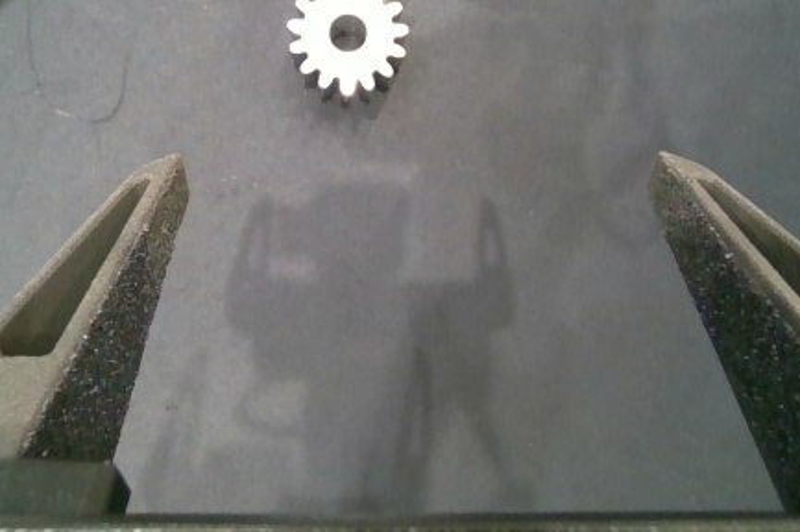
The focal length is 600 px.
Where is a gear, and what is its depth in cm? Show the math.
Position in the image: (348, 30)
Opposite edges: (295, 53), (395, 16)
Apparent size = √((395 − 295)² + (53 − 16)²) = 107 px
Physical size ≈ 4.5 cm
Depth = focal length × physical size / apparent size = 600 × 4.5 / 107 = 25.2 cm
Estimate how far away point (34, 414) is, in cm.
6.9
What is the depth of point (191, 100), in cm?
27.7
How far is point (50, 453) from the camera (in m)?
0.07
